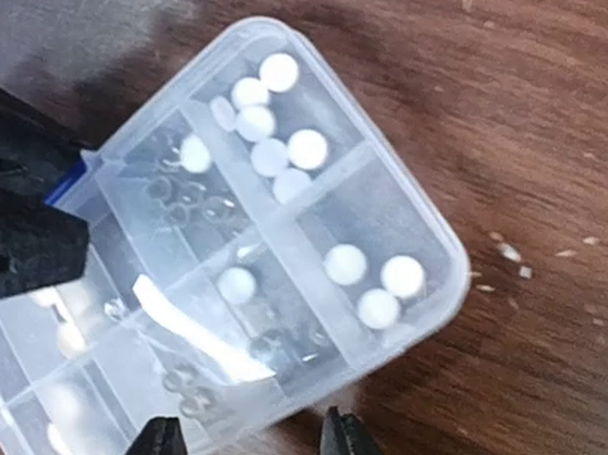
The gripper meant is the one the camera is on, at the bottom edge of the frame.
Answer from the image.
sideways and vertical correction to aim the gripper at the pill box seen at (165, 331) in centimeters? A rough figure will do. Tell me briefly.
2 centimetres left and 1 centimetre up, roughly.

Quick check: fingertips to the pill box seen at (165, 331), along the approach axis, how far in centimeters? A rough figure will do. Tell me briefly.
Roughly 2 centimetres ahead of the tips.

